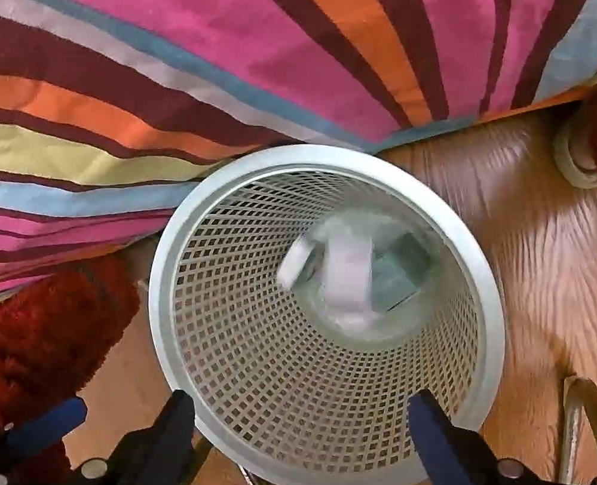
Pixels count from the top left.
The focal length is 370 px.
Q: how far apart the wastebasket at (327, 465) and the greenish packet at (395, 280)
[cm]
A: From the wastebasket at (327, 465) to the greenish packet at (395, 280) it is 22.9 centimetres.
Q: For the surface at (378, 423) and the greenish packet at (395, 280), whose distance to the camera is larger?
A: Of the surface at (378, 423) and the greenish packet at (395, 280), the one with the larger depth is the greenish packet at (395, 280).
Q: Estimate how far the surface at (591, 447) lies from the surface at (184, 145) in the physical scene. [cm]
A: As the crow flies, the surface at (184, 145) to the surface at (591, 447) is 59.5 centimetres.
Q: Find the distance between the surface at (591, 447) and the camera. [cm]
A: The surface at (591, 447) appears at a camera distance of 33.2 centimetres.
